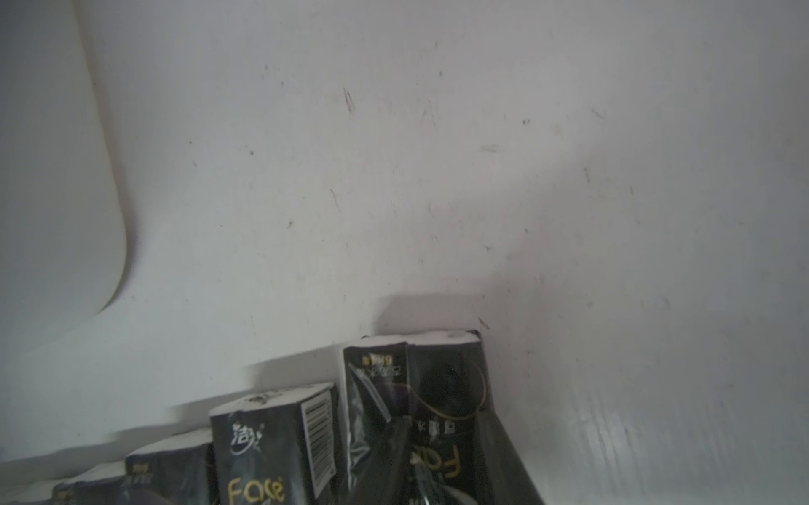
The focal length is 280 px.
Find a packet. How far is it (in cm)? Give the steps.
Location: (271, 442)
Opposite edges: (213, 444), (334, 443)
Apparent size = √((334 - 213)² + (444 - 443)²) = 121 px
True size ≈ 4.1 cm
Depth = focal length · true size / apparent size = 280 · 4.1 / 121 = 9.5 cm
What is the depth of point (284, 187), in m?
0.127
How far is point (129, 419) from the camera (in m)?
0.146
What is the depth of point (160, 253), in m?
0.143
